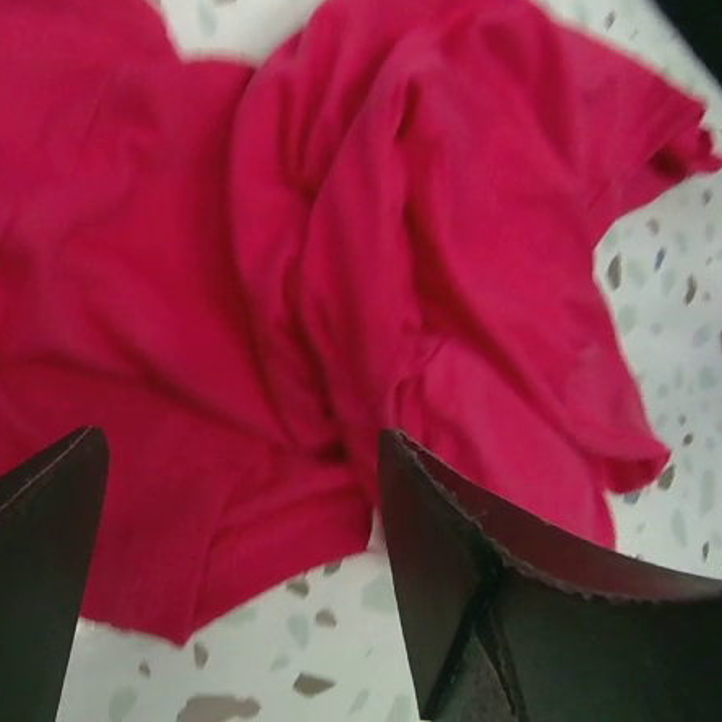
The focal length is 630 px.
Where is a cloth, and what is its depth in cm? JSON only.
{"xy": [31, 223], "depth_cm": 19.5}
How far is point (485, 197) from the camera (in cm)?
29.6
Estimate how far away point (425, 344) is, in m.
0.21
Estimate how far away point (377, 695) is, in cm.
25.2
